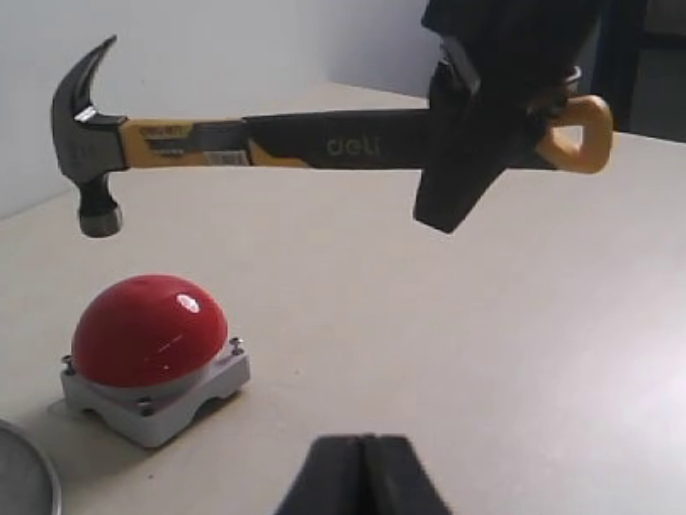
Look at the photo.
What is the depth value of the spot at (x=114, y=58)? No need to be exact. The camera is separated from the spot at (x=114, y=58) by 0.82 m.
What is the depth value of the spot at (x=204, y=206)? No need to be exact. The camera is separated from the spot at (x=204, y=206) by 0.78 m.
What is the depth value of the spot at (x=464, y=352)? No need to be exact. The camera is separated from the spot at (x=464, y=352) by 0.56 m.
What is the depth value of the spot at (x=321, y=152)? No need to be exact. The camera is separated from the spot at (x=321, y=152) by 0.39 m.
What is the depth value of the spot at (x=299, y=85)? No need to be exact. The camera is separated from the spot at (x=299, y=85) by 1.09 m.
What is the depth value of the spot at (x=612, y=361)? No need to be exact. The camera is separated from the spot at (x=612, y=361) by 0.55 m.
